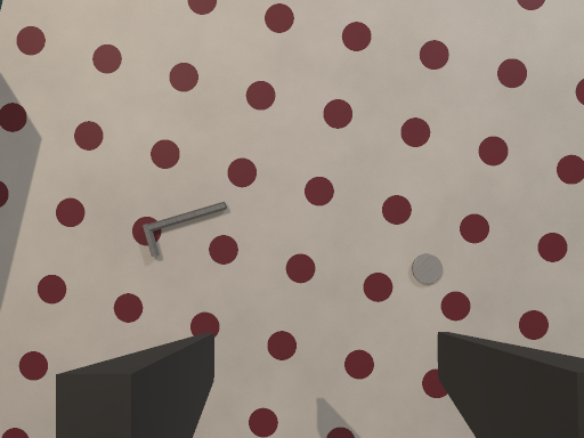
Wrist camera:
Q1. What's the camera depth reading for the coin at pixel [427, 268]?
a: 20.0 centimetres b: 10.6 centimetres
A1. a: 20.0 centimetres

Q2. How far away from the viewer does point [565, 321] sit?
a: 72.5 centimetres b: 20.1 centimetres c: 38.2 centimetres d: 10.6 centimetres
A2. b: 20.1 centimetres

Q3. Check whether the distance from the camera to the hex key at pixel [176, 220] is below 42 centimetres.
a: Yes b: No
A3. a: Yes

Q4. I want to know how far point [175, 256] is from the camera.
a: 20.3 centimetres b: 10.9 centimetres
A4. a: 20.3 centimetres

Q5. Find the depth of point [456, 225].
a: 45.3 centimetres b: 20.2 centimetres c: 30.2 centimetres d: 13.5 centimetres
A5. b: 20.2 centimetres

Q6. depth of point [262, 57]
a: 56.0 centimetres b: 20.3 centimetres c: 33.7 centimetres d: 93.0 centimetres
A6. b: 20.3 centimetres

